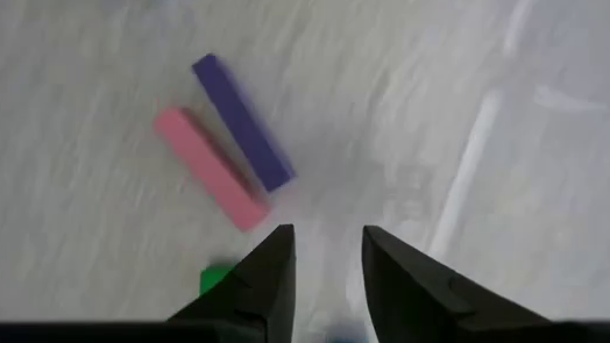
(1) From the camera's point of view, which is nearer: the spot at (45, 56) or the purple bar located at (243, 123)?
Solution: The purple bar located at (243, 123).
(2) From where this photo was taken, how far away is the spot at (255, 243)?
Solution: 8.6 in.
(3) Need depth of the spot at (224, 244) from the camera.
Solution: 8.6 in.
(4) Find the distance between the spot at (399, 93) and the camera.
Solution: 8.1 in.
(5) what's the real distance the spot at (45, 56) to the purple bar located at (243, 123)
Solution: 5.4 in.
